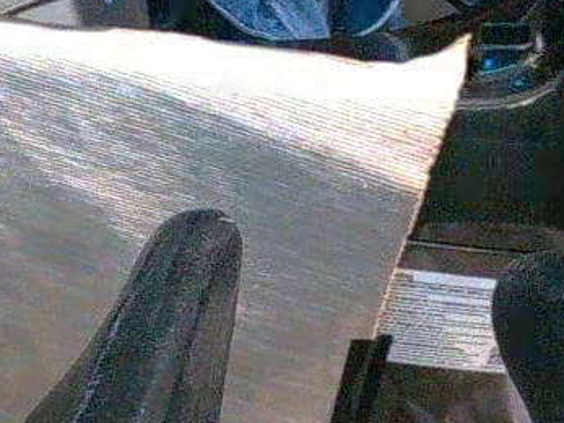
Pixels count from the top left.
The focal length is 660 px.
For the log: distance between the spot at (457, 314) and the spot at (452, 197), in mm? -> 54 mm
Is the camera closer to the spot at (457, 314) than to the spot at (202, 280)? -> no
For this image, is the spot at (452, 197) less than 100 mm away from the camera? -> no
